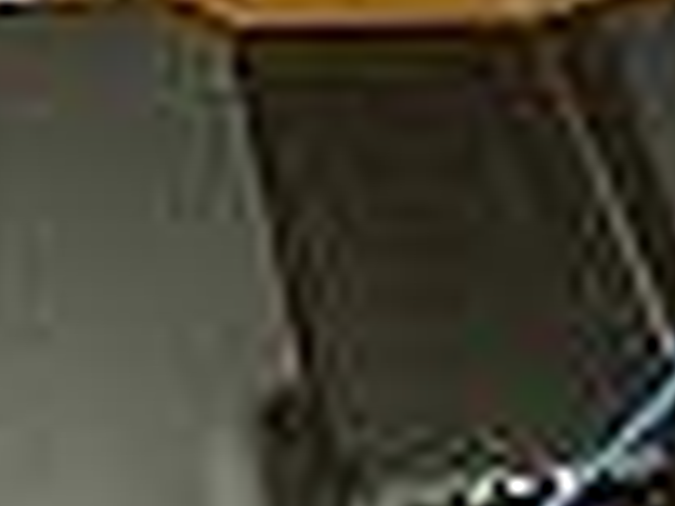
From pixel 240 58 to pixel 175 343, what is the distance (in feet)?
0.437

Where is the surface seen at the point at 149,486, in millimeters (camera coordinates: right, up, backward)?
(-67, -84, -415)

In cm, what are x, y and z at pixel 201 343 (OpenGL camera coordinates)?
(-5.1, -3.4, -44.0)

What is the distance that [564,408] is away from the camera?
50.6 cm

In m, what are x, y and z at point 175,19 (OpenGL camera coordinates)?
(-0.068, 0.098, -0.498)

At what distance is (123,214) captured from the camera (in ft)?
1.498

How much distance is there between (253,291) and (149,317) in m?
0.041

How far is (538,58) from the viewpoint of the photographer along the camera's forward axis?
0.598m

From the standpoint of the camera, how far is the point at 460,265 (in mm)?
522

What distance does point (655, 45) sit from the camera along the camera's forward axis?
1.889ft

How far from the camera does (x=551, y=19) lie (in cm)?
60.5

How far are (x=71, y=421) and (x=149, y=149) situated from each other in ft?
0.381

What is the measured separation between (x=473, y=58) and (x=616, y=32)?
2.70 inches

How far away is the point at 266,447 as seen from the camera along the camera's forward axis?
42.6 cm

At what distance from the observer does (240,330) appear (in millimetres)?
446

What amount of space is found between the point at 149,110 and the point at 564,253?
20.1 cm

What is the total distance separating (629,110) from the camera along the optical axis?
1.838 feet

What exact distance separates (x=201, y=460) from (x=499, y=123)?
238mm
